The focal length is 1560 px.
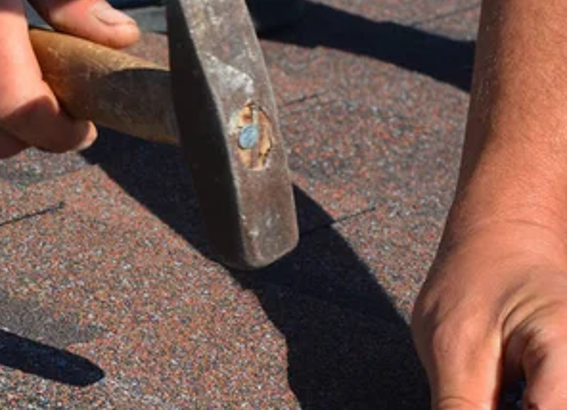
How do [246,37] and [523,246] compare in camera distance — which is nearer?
[246,37]

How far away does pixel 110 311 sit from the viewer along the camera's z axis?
1716mm

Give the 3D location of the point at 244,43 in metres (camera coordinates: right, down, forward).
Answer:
(-0.03, -0.13, 1.29)

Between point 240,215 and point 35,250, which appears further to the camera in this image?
point 35,250

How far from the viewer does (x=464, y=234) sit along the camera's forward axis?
158 centimetres

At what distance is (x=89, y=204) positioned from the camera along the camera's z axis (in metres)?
2.03

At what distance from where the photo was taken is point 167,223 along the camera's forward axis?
1.99m

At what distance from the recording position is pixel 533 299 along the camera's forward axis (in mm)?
1454

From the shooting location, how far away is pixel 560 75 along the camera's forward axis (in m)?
1.63

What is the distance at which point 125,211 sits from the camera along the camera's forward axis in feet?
6.63

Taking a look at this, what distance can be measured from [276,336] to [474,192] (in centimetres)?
27

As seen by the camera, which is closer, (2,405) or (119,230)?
(2,405)

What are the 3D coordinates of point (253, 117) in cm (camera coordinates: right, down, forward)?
(-2, -7, 131)

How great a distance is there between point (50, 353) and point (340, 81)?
115 cm

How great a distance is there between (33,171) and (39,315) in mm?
441

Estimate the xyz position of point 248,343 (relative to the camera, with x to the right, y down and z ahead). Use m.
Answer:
(-0.04, 0.15, 1.68)

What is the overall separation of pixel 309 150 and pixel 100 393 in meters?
0.87

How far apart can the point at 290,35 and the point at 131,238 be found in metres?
1.04

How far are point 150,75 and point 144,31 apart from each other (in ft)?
4.54

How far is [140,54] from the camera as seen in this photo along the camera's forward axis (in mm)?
2584

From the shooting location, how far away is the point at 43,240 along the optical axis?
187cm

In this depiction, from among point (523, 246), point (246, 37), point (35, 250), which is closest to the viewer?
point (246, 37)

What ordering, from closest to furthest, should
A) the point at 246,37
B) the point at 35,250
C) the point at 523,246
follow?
the point at 246,37
the point at 523,246
the point at 35,250
